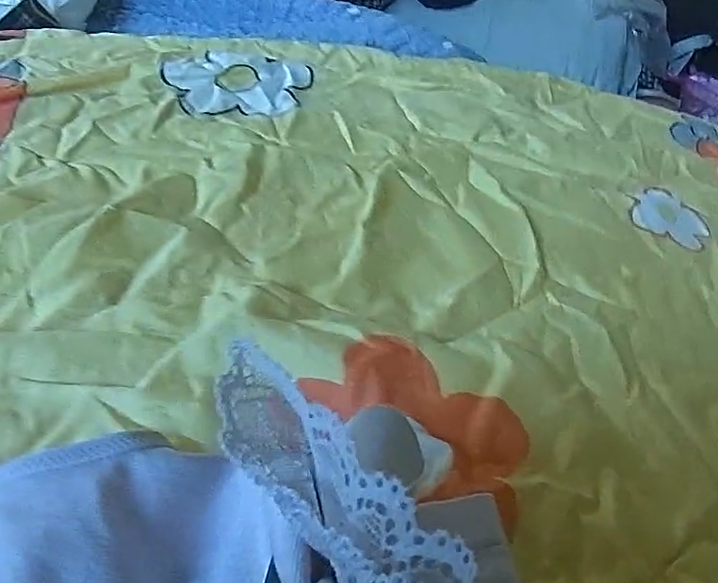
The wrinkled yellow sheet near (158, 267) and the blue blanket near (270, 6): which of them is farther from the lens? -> blue blanket
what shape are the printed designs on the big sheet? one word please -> flower
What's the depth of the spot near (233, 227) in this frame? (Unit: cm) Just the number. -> 33
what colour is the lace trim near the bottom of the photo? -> white
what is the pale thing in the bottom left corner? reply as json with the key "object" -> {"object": "piece of fabric"}
